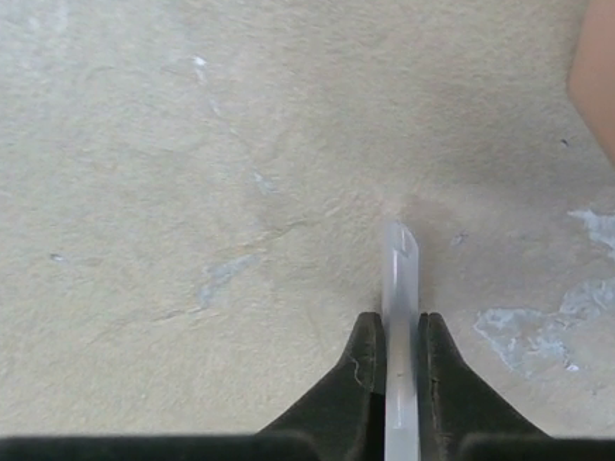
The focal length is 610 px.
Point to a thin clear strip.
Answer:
(401, 267)

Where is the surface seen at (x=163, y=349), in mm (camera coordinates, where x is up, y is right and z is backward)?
(-31, -36, -166)

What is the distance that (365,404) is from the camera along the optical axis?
0.088 metres

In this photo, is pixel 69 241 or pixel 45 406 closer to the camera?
pixel 69 241

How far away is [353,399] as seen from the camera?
8.9 cm

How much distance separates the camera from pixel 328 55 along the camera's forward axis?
0.386 feet

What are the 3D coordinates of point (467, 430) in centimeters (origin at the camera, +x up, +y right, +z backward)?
(-2.5, 2.0, -7.4)

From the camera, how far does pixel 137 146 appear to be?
0.132 meters

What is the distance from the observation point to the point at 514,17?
0.361ft

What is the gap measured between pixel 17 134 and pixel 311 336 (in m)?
0.080

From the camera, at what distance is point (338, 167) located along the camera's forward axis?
131 mm

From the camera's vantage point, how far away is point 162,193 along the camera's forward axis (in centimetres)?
13.8

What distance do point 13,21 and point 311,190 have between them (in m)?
0.062

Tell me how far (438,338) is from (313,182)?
1.68 inches

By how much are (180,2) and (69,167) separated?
0.144 ft

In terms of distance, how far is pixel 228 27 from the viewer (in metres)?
0.116

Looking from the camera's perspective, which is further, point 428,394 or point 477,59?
point 477,59

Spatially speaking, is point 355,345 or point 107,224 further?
point 107,224
